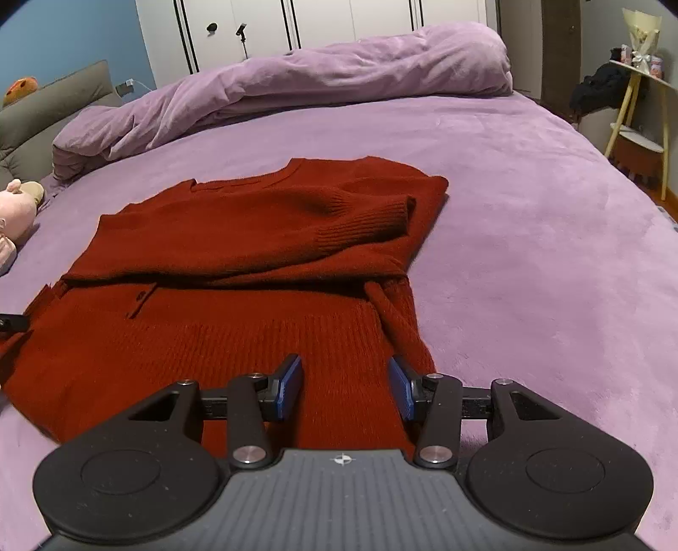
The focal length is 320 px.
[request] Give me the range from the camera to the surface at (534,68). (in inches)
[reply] The camera is 95.8 inches from the surface at (534,68).
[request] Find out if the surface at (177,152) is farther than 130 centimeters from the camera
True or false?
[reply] false
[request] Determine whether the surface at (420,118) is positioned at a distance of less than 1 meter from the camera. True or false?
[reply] true
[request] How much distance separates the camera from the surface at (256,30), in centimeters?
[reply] Depth: 154.1 centimeters.
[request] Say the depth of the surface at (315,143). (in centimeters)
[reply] Estimated at 46.3 centimeters.
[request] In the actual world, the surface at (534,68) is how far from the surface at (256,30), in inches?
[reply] Approximately 117.5 inches.
